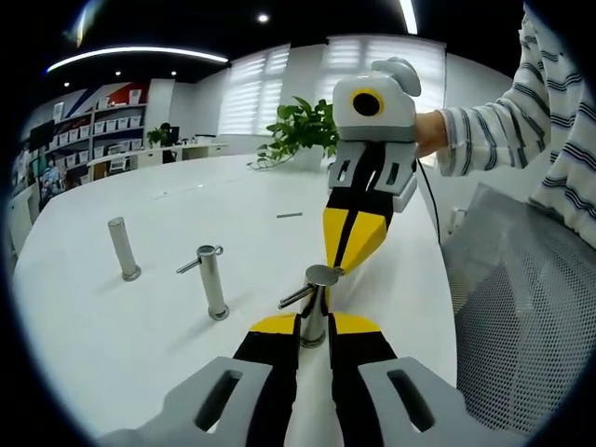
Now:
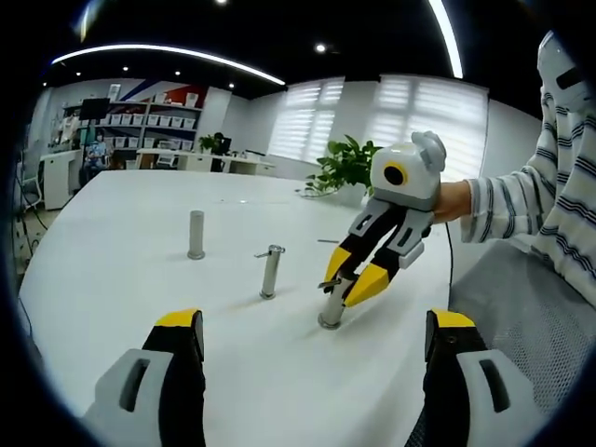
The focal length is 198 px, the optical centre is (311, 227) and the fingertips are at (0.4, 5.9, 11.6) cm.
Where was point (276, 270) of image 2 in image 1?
[216, 279]
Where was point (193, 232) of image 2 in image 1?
[117, 246]
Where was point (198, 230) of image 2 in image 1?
[123, 242]
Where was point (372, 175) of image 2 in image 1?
[339, 112]
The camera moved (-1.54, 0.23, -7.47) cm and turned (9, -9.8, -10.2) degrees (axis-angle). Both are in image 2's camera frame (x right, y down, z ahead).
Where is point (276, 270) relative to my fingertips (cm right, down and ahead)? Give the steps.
In image 1: (216, 279)
Lens distortion: too large to triangulate
Depth ≈ 20.5 cm
Right of the camera ≈ -3.8 cm
Down from the camera ≈ 4.6 cm
From the fingertips = (right, down, depth) - fingertips = (-3.8, 4.6, 20.5) - (0.4, 5.9, 11.6) = (-4.2, -1.3, 8.9) cm
Between the fingers? no
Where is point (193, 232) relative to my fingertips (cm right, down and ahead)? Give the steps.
In image 1: (117, 246)
Lens distortion: too large to triangulate
Depth ≈ 22.6 cm
Right of the camera ≈ -15.6 cm
Down from the camera ≈ 0.6 cm
From the fingertips = (right, down, depth) - fingertips = (-15.6, 0.6, 22.6) - (0.4, 5.9, 11.6) = (-16.0, -5.3, 11.0) cm
Between the fingers? no
